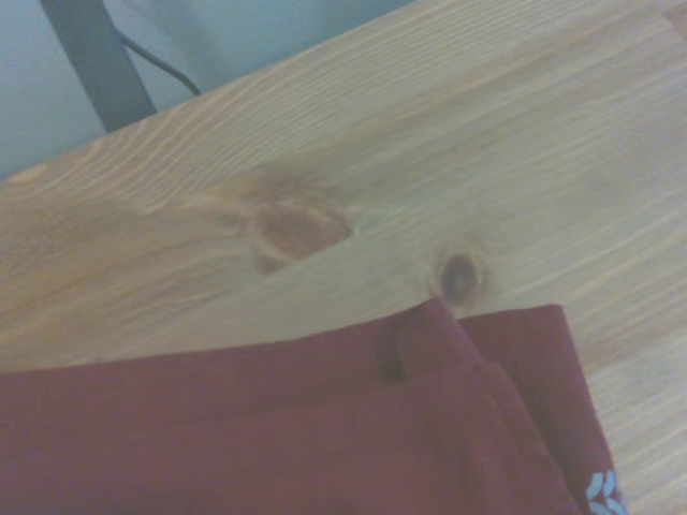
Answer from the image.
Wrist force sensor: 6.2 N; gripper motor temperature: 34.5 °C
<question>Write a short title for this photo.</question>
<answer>Folded Red Fabric on Wood</answer>
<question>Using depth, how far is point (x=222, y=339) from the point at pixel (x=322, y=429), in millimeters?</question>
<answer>~50 mm</answer>
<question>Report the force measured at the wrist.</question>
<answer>The wrist force sensor reads 6.2 N.</answer>
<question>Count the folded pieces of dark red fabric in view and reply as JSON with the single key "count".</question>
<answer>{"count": 1}</answer>
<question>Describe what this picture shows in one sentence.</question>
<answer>A folded dark red garment or cloth with a small pale printed mark lies on a light wooden surface, with a grey bar and a thin cable against a pale bluish background at the top left.</answer>
